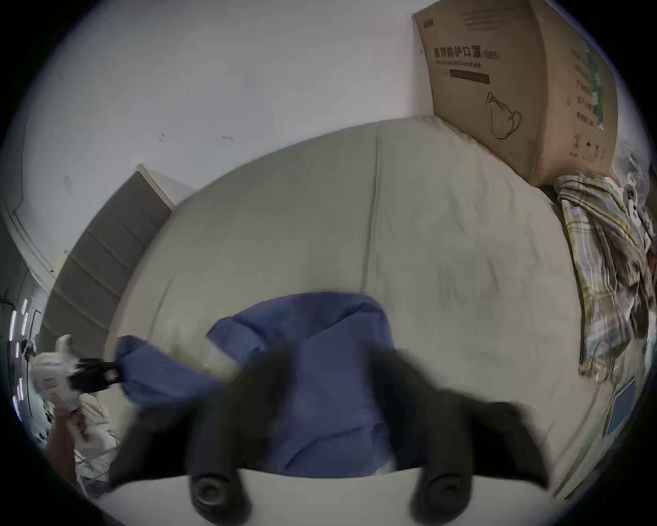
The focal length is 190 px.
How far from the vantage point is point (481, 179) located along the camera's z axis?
11.48 inches

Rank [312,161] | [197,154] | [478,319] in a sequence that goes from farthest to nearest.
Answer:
[197,154]
[312,161]
[478,319]

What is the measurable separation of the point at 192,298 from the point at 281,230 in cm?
23.5

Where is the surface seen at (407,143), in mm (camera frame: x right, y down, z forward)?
(224, -337, 454)

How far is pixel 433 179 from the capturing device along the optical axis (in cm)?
32.8

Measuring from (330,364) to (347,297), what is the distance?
0.251 ft

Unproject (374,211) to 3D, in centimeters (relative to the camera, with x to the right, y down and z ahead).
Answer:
(7.9, -8.9, 31.9)

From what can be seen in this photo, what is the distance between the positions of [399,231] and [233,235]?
357 millimetres

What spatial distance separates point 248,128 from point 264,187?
0.427m

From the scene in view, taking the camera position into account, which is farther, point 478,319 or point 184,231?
point 184,231

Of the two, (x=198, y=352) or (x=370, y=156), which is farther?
(x=370, y=156)

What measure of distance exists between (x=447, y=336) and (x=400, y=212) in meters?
0.205

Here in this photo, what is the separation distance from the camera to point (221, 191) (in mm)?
673

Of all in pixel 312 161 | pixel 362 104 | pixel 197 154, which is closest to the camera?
pixel 312 161

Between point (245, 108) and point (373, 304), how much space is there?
896mm

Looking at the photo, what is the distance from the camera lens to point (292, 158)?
2.027 feet

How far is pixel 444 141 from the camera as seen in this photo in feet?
1.376

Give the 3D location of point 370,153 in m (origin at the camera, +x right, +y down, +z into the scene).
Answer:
(0.112, -0.296, 0.465)

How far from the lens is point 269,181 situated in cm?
54.6

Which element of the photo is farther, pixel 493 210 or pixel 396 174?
pixel 396 174

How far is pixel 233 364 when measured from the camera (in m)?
0.223

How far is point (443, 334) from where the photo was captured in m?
0.177

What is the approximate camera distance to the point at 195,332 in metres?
0.280
